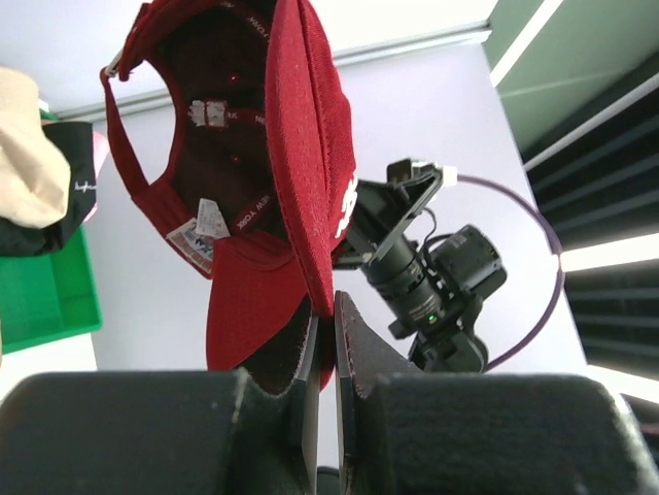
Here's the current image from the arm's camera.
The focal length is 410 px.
The spot at x=639, y=189 or the red cap at pixel x=270, y=270: which one is farther away from the camera?
the spot at x=639, y=189
The spot at x=625, y=188 or the spot at x=71, y=101: which one is farther away from the camera?
the spot at x=625, y=188
The spot at x=365, y=219 or the spot at x=200, y=168: which one is farther away from the camera?
the spot at x=365, y=219
The spot at x=422, y=237 or the spot at x=642, y=272: which one is farther away from the camera?
the spot at x=642, y=272
How far is the spot at x=625, y=188 located from the red cap at pixel x=270, y=270?
about 272.5 cm
How far from the spot at x=422, y=237 is the spot at x=639, y=189?
about 209.0 cm
How far is the spot at x=365, y=219 away from the spot at x=71, y=101?
about 77.1 cm
